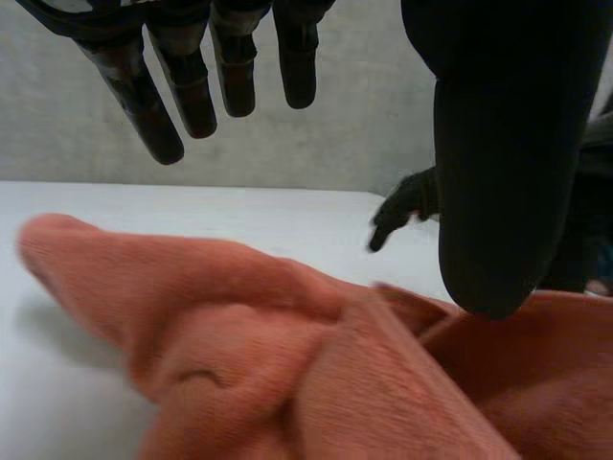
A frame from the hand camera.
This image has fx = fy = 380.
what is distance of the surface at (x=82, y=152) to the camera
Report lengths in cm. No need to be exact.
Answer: around 66 cm
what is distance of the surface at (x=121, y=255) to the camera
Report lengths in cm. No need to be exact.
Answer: around 25 cm
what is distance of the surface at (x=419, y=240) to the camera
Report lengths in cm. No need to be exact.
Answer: around 69 cm
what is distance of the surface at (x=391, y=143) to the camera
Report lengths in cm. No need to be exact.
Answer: around 100 cm
